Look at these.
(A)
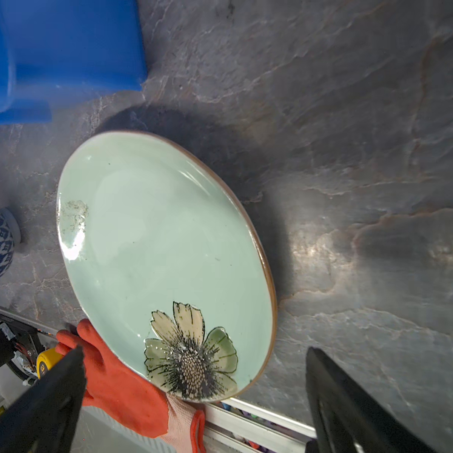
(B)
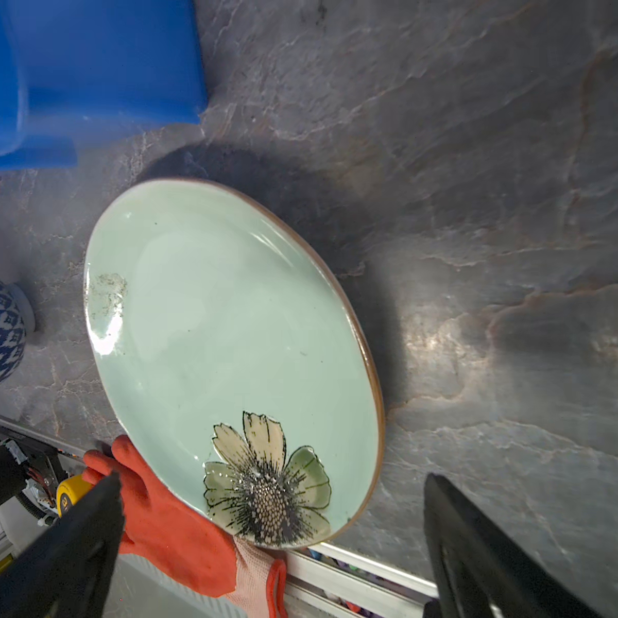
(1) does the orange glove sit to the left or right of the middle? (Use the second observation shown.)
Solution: left
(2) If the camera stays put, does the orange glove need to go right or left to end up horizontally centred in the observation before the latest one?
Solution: right
